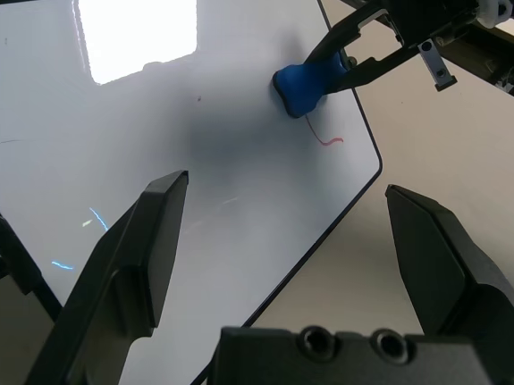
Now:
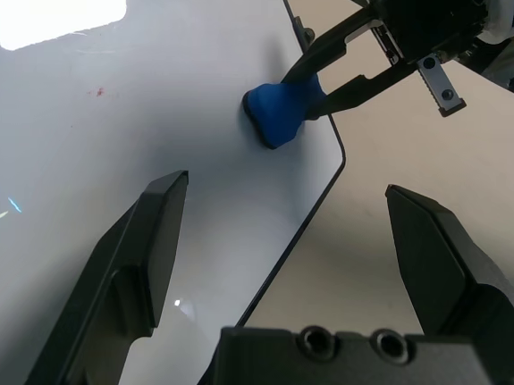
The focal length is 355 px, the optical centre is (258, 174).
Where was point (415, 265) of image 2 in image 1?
on the gripper
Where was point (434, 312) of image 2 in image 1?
on the gripper
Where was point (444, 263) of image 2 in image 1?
on the gripper
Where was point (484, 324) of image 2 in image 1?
on the gripper
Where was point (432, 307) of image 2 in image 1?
on the gripper
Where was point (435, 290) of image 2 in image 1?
on the gripper
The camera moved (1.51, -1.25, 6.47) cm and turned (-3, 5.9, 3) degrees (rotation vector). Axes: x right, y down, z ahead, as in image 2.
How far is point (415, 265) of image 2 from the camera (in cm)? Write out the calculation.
In image 1: it moves with the camera, so can't triangulate
Depth ≈ 10.7 cm
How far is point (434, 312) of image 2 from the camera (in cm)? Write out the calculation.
In image 1: it moves with the camera, so can't triangulate
Depth ≈ 9.4 cm
